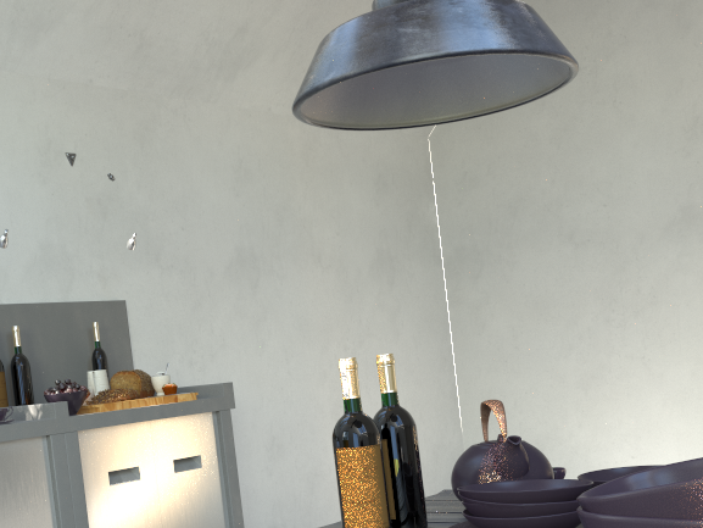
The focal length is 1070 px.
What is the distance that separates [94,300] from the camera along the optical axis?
4221 millimetres

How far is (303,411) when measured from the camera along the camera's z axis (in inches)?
201

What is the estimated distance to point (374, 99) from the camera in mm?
1843

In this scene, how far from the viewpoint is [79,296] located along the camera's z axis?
13.7ft

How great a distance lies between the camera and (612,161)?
563cm

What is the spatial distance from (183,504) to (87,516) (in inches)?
17.6

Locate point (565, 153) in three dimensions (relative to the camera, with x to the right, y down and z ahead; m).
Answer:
(1.12, -0.57, 5.79)

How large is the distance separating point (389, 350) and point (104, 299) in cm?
192

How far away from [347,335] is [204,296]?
3.33 feet

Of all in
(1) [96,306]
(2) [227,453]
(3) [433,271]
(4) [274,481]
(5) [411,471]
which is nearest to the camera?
(5) [411,471]

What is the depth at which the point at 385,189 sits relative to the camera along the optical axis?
19.4 feet

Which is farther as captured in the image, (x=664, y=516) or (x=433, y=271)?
(x=433, y=271)

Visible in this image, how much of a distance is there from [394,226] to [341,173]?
0.49 metres

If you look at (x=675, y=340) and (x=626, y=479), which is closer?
(x=626, y=479)

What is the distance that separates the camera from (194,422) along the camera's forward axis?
3.81 metres

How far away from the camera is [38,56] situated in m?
4.13

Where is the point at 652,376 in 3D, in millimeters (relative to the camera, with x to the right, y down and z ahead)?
(1508, 573, 5483)

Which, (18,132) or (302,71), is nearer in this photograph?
(18,132)

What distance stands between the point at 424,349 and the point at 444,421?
0.43m

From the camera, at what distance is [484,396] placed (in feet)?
19.9

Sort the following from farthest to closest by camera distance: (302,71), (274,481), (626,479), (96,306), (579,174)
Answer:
(579,174)
(302,71)
(274,481)
(96,306)
(626,479)

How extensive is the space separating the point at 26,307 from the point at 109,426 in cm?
73

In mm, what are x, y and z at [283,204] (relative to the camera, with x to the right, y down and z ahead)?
(-330, -284, 5220)
